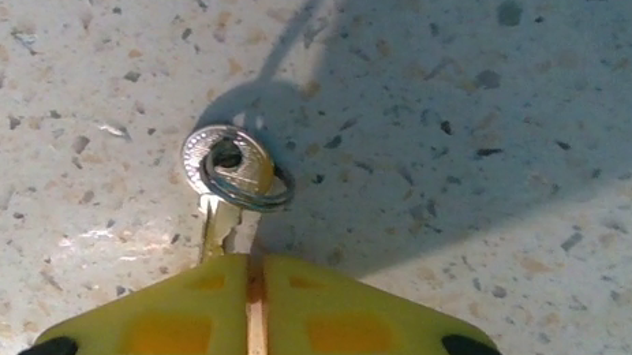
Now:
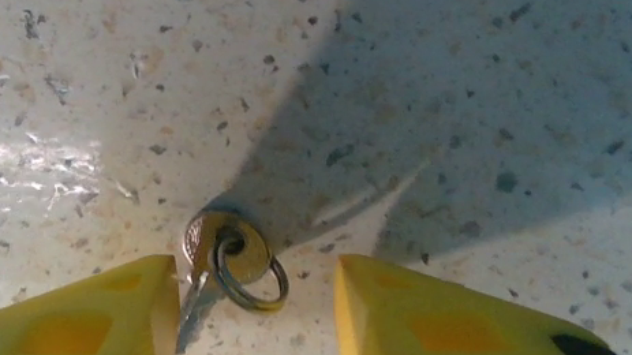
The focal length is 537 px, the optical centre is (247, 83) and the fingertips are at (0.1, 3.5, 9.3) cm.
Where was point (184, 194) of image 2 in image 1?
[172, 118]
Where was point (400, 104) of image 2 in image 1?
out of view
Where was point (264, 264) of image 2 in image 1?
[269, 173]
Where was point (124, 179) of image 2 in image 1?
[110, 117]
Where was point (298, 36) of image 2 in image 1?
out of view
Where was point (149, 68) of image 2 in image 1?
out of view
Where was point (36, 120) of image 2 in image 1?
[14, 78]
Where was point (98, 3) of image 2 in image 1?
out of view
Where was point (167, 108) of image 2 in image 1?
[129, 30]
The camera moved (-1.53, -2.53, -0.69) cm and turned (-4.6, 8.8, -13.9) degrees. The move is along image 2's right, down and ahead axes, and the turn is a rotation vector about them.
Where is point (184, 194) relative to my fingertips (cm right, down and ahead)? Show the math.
In image 1: (172, 118)
Lens distortion: small
Corrected for the turn = (172, 118) rotated by (4.6, -8.8, 13.9) degrees = (85, 46)
Shift in y = 46 − 194 = -148 px
Pixels from centre = 46 − 83 = -37 px
Depth = (focal length × move down − pixels from centre × move ahead) / shift = (537 × (-2.53) − (-37) × (-0.69)) / (-148) = (-1358.61 − 25.53) / (-148) = -1384.14 / (-148) = 9.4 cm
Right of the camera = (x − centre x) × depth / focal length = (184 − 247) × 9.4 / 537 = -1.1 cm
Down from the camera = (y − centre y) × depth / focal length = (194 − 83) × 9.4 / 537 = 1.9 cm
Offset = (right, down, depth) − fingertips = (-1.1, 1.9, 9.4) − (0.1, 3.5, 9.3) = (-1.2, -1.6, 0.1) cm
Between the fingers? maybe
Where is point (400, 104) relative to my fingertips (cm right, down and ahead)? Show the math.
In image 1: out of view, so can't triangulate
Estimated depth ≈ 8.7 cm
Right of the camera = (x − centre x) × depth / focal length = (400 − 247) × 8.7 / 537 = 2.5 cm
Down from the camera = (y − centre y) × depth / focal length = (104 − 83) × 8.7 / 537 = 0.3 cm
Offset = (right, down, depth) − fingertips = (2.5, 0.3, 8.7) − (0.1, 3.5, 9.3) = (2.4, -3.2, -0.6) cm
Between the fingers? no
